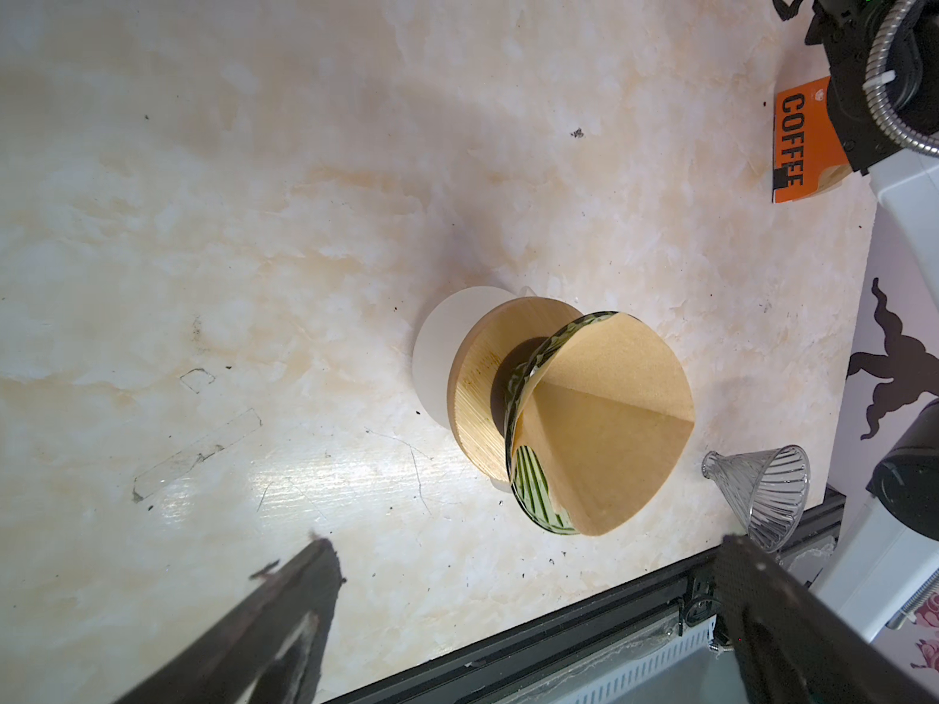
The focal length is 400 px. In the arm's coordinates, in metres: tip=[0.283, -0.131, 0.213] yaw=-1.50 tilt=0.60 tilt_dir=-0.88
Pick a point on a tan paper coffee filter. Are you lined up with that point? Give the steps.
Tan paper coffee filter: pixel (604, 423)
Going straight down, the gripper lands at: (374, 381)
Error right in the image ≈ 0.098 m
Error up in the image ≈ -0.009 m
Image right, in the arm's axes = (cos(yaw), sin(yaw)) = (cos(-1.50), sin(-1.50)) = (0.071, -0.997)
Image up, in the arm's axes = (-sin(yaw), cos(yaw)) = (0.997, 0.071)
Move = error right × image right + error up × image up = 0.098 × (0.071, -0.997) + (-0.009) × (0.997, 0.071) = (-0.002, -0.098) m
New position = tip + move = (0.283, -0.131) + (-0.002, -0.098) = (0.281, -0.229) m
Distance to move = √((-0.002)² + (-0.098)²) = 0.098 m
Lined up (within 0.02 m)? 0.098 ≥ 0.02, so no
